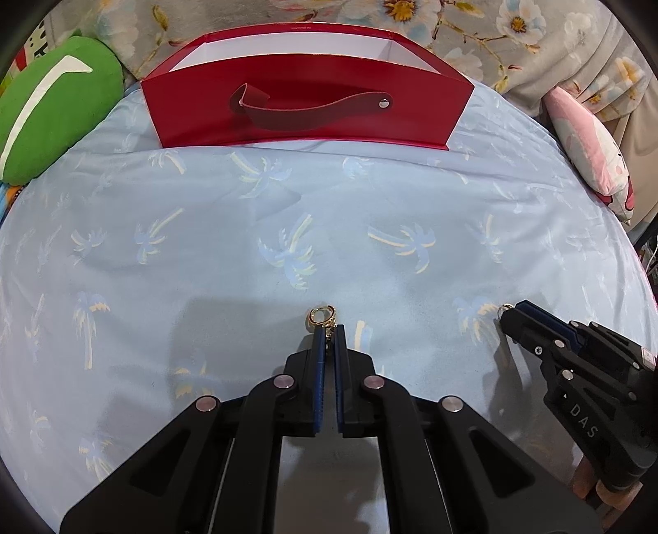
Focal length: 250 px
Q: Could you estimate how far the spot at pixel (426, 151) is from the camera? Roughly is fine. Don't use digits.
A: Twenty-five centimetres.
Q: From this vantage point, how far off is the spot at pixel (210, 406)? Roughly is fine. Don't use digits.
A: Six centimetres.
Q: What is the distance between the camera and the spot at pixel (371, 344)? Roughly is fine. Don't use digits.
A: Thirteen centimetres.
Q: i need the depth for the spot at pixel (508, 274)
Roughly is fine. Don't use digits.
A: Seventeen centimetres.
